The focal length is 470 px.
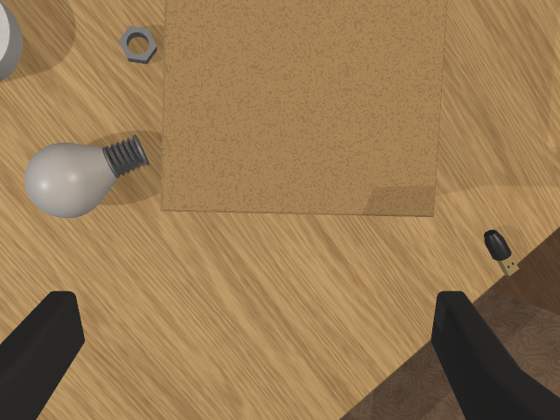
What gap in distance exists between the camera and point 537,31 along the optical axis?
0.29 metres

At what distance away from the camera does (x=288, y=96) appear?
20.2cm

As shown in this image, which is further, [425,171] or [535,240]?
[535,240]

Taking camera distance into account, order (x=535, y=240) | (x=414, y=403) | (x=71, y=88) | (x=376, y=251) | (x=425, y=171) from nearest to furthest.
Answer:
(x=425, y=171)
(x=71, y=88)
(x=376, y=251)
(x=535, y=240)
(x=414, y=403)

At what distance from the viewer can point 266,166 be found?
202 millimetres

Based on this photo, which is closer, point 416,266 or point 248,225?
point 248,225

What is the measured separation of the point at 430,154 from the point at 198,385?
0.18 meters

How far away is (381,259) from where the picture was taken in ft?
0.94

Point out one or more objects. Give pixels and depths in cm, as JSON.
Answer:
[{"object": "plug", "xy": [500, 252], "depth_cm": 28.9}, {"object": "bulb", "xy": [79, 175], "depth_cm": 21.3}, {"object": "box", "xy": [302, 106], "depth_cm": 20.3}, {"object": "nut", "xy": [141, 33], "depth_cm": 23.9}]

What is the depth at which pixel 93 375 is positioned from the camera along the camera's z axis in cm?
25.5

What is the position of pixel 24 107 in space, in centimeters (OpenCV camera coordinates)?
(-12.9, -5.2, 23.7)

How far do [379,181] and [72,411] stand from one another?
0.664ft

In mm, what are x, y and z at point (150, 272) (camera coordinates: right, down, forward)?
(-71, 34, 257)

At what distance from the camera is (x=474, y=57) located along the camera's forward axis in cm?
28.7

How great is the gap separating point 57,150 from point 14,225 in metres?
0.06

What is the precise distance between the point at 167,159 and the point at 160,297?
0.10 meters

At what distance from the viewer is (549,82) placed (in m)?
0.30

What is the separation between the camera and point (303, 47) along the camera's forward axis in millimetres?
201
